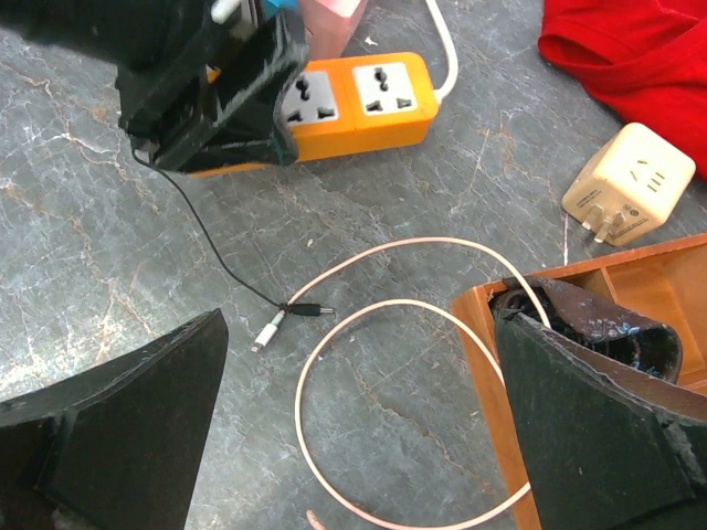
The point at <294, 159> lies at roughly 27.8 centimeters from the camera.
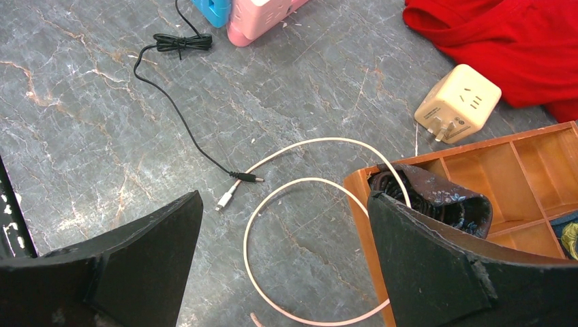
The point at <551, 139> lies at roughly 33.7 centimeters from the camera.
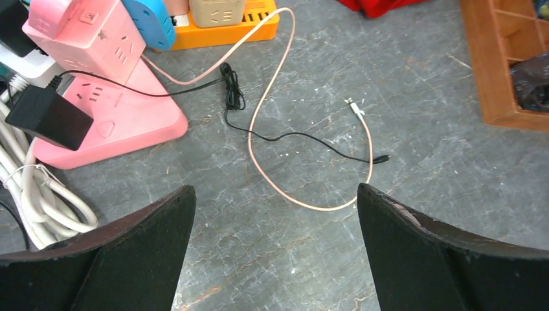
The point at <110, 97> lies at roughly 27.1 centimeters from the camera.
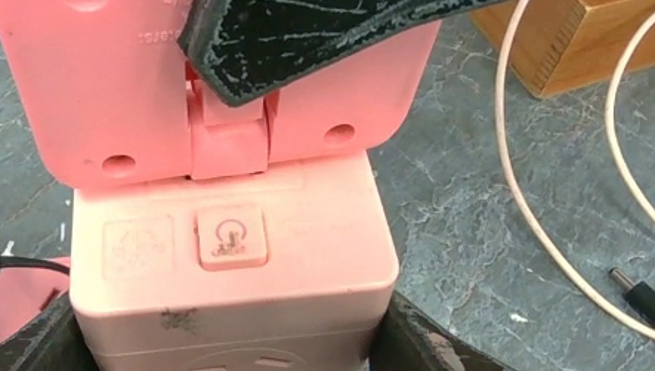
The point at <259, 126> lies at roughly 10.8 centimeters from the camera.
